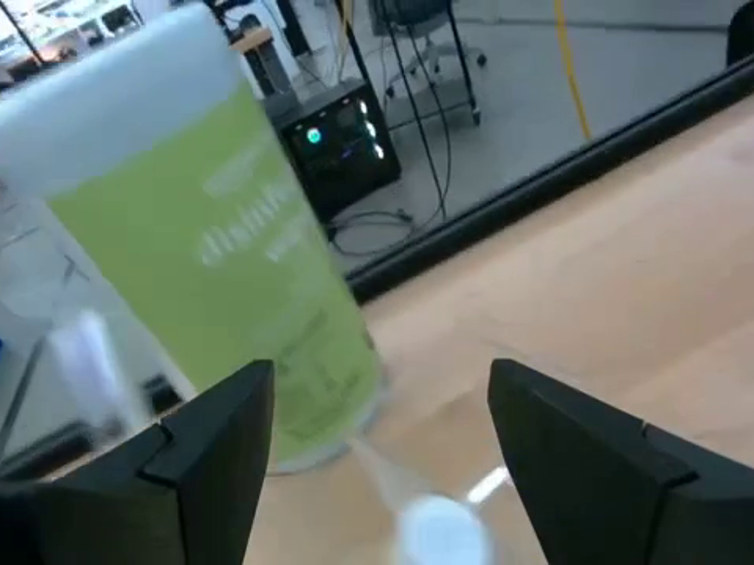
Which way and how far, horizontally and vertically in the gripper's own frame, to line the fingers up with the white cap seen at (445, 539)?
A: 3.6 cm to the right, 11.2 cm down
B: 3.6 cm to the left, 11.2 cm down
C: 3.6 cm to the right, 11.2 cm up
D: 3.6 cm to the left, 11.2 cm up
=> A
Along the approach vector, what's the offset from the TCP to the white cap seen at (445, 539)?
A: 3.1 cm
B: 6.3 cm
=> B
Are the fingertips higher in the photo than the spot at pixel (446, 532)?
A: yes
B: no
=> A
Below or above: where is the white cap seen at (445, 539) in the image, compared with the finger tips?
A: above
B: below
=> B
